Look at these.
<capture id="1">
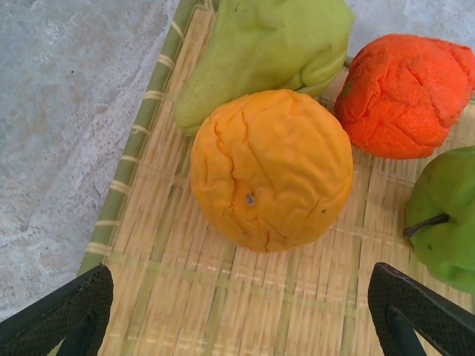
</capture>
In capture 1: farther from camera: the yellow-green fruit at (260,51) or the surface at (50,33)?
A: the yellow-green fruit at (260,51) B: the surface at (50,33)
B
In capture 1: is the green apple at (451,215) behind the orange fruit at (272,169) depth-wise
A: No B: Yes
B
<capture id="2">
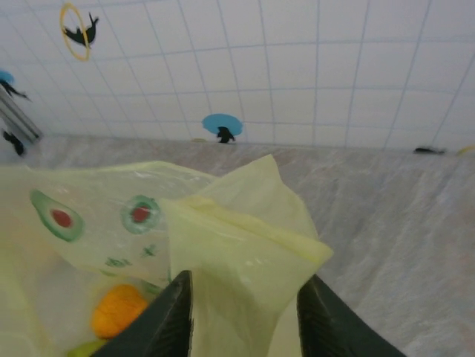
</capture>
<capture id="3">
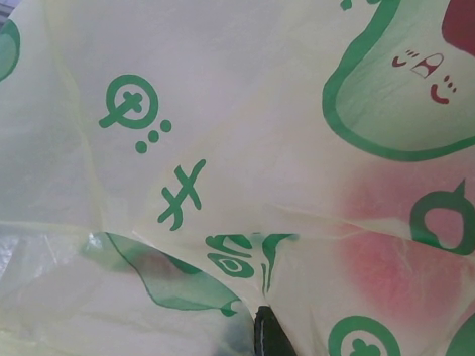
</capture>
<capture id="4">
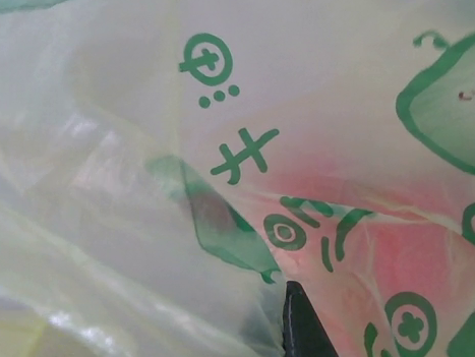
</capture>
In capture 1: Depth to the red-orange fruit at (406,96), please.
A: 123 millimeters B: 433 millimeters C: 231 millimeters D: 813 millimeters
A
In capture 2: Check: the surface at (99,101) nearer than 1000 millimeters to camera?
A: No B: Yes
B
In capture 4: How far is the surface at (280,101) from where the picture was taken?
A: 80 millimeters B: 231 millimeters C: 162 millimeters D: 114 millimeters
C
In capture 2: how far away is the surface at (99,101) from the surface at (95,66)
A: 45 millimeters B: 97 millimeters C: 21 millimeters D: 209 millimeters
B
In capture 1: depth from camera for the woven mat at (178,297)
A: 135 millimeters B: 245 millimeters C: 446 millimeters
A
